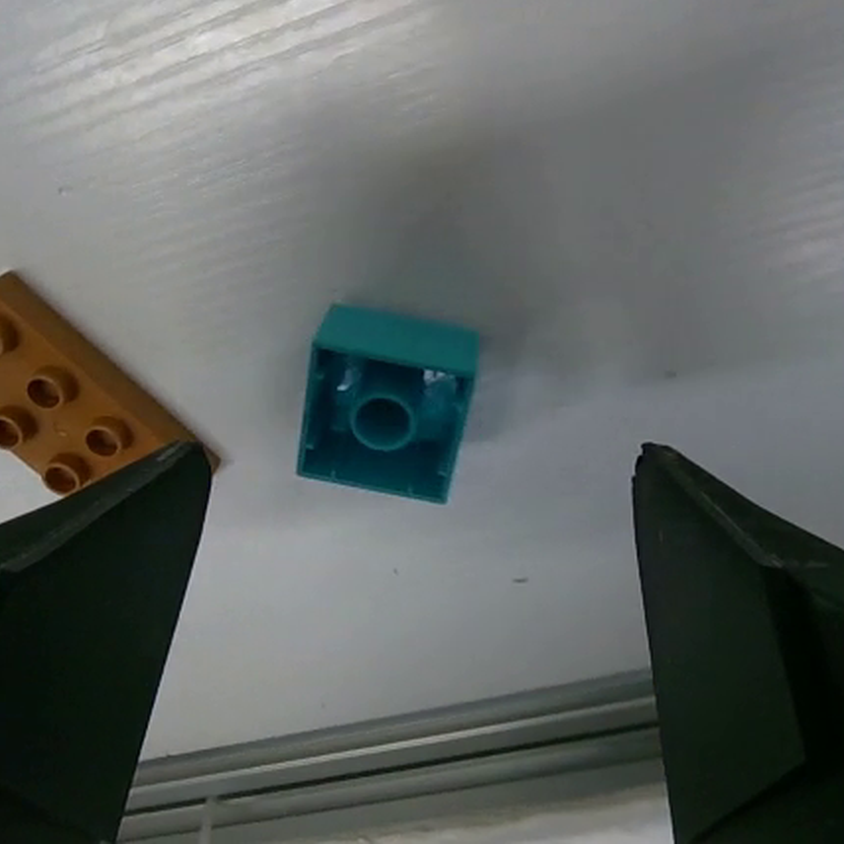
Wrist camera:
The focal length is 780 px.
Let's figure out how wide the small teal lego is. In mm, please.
31 millimeters.
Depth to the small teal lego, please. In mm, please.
151 millimeters.
